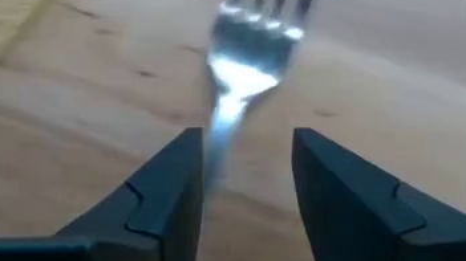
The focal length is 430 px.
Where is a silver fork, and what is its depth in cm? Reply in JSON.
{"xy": [259, 31], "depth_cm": 14.1}
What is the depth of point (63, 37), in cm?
13.1
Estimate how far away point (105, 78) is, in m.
0.128
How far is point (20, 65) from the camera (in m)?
0.126
